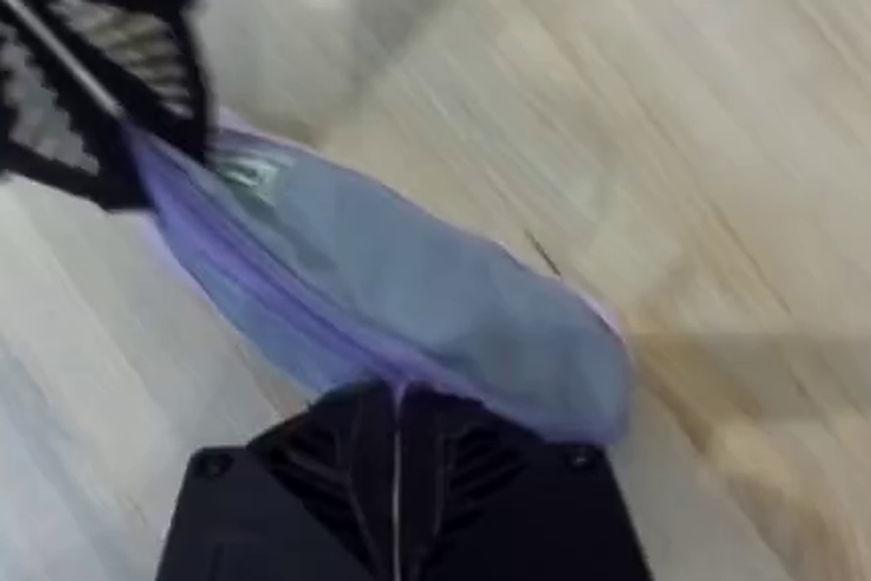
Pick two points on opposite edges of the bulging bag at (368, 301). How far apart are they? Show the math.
True span ≈ 17.6 cm
Edges: (147, 187), (620, 431)
Span in pixels = √((620 - 147)² + (431 - 187)²) = 532 px
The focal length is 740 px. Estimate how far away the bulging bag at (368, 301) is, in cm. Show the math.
Depth = focal length × true span / span in pixels = 740 × 17.6 / 532 = 24.5 cm
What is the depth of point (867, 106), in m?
0.291
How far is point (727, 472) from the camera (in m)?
0.302
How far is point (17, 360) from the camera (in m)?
0.362
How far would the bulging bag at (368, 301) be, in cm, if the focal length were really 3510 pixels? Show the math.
Depth = focal length × true span / span in pixels = 3510 × 17.6 / 532 = 116.1 cm
